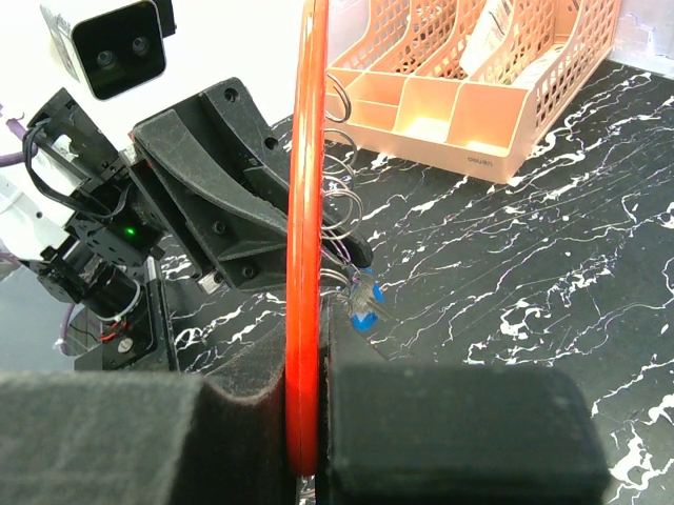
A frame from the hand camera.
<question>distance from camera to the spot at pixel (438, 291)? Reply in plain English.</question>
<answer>Measured from the camera, the spot at pixel (438, 291) is 0.425 m away.</answer>
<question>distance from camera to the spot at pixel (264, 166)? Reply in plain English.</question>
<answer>Measured from the camera, the spot at pixel (264, 166) is 0.208 m away.</answer>
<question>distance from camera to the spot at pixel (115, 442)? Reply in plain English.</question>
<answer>Measured from the camera, the spot at pixel (115, 442) is 0.033 m away.</answer>
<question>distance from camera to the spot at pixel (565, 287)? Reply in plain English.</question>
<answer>Measured from the camera, the spot at pixel (565, 287) is 0.385 m away.</answer>
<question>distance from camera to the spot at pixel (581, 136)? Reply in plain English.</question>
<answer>Measured from the camera, the spot at pixel (581, 136) is 0.505 m away.</answer>
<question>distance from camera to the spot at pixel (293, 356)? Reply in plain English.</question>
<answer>Measured from the camera, the spot at pixel (293, 356) is 0.082 m away.</answer>
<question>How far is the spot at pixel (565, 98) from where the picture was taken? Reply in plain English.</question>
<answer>Seen from the camera, the spot at pixel (565, 98) lies at a depth of 0.539 m.</answer>
